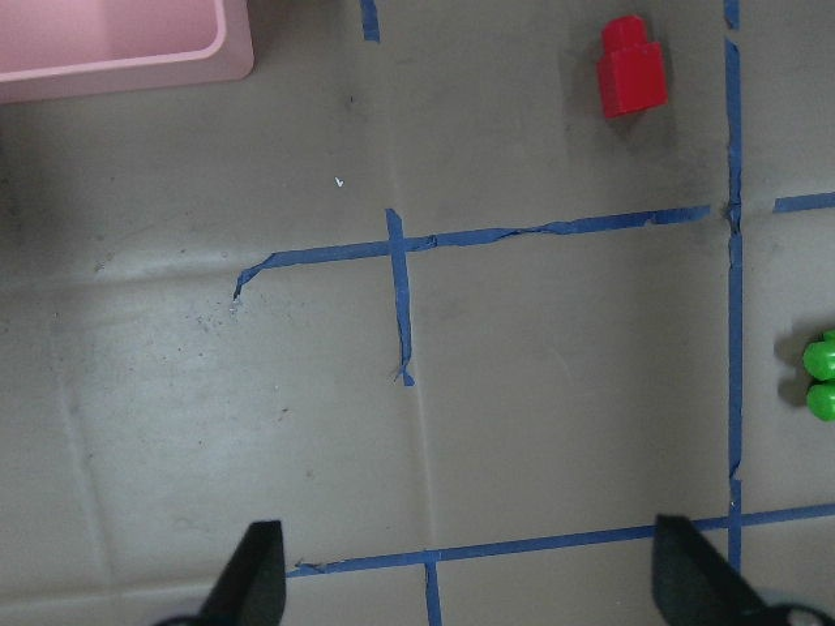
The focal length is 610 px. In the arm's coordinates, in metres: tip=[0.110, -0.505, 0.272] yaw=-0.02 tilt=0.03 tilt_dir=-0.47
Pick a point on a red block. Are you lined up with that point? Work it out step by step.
Red block: pixel (630, 68)
Where the gripper would land: (427, 345)
Offset right in the picture ≈ 0.127 m
Offset up in the picture ≈ 0.178 m
Picture right, in the arm's axes = (cos(yaw), sin(yaw)) = (cos(-0.02), sin(-0.02)) = (1.000, -0.020)
Picture up, in the arm's axes = (-sin(yaw), cos(yaw)) = (0.020, 1.000)
Move = offset right · picture right + offset up · picture up = 0.127 · (1.000, -0.020) + 0.178 · (0.020, 1.000) = (0.131, 0.175) m
Target = tip + move = (0.110, -0.505) + (0.131, 0.175) = (0.241, -0.330) m
Distance to move = √(0.131² + 0.175²) = 0.219 m
Lined up (within 0.02 m)? 0.219 ≥ 0.02, so no
